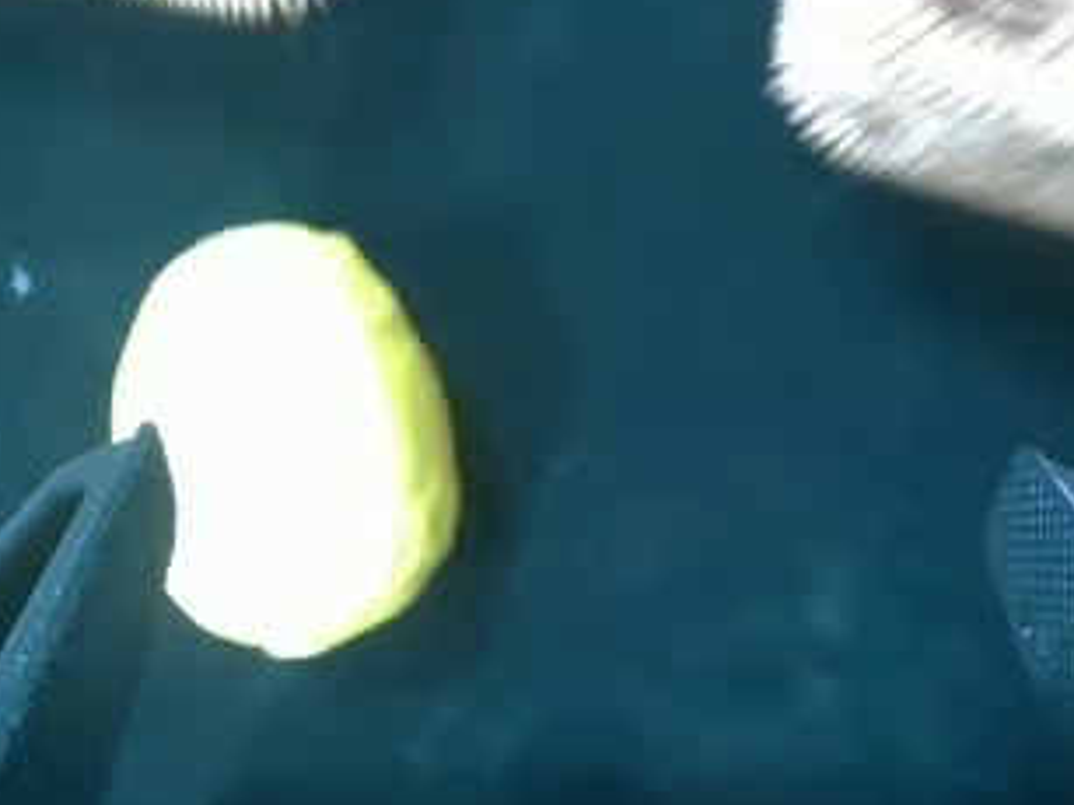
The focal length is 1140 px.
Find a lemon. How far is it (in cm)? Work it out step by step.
Location: (274, 372)
Endpoints: (219, 237), (354, 634)
Span in pixels = √((354 − 219)² + (634 − 237)²) = 419 px
Real span ≈ 7.7 cm
Depth = focal length × real span / span in pixels = 1140 × 7.7 / 419 = 20.9 cm
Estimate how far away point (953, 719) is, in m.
0.24
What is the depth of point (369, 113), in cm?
23.8
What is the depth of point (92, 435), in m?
0.26
